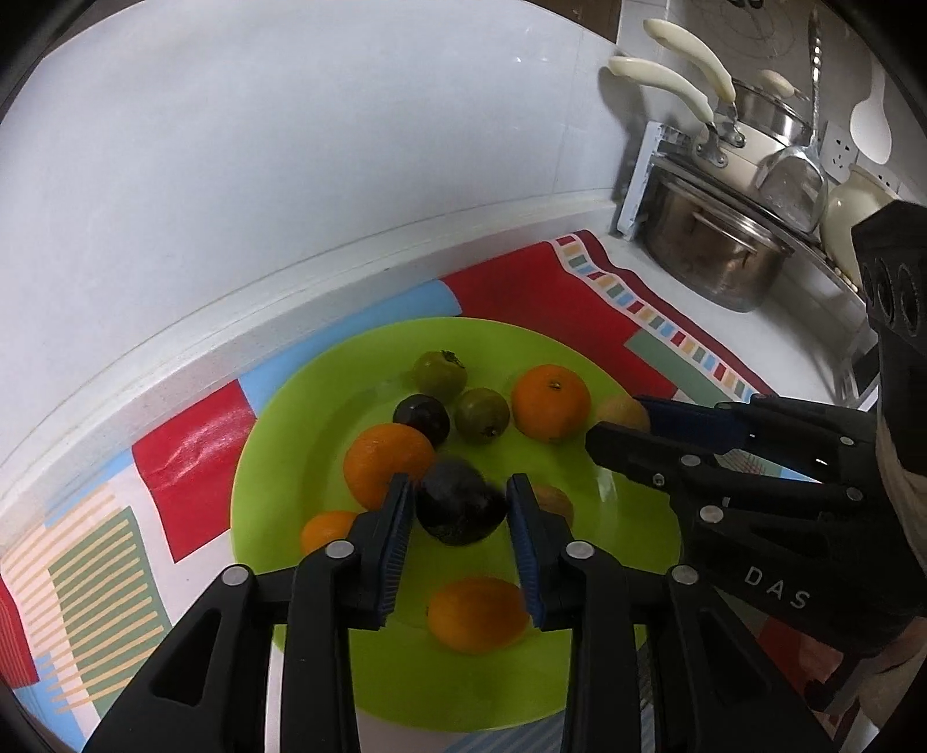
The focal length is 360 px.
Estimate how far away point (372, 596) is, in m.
0.066
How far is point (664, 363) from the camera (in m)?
0.246
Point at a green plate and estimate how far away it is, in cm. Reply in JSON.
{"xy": [410, 680], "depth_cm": 10.1}
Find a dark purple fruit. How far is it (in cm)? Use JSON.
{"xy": [420, 411], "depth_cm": 16.6}
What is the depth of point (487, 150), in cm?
21.9
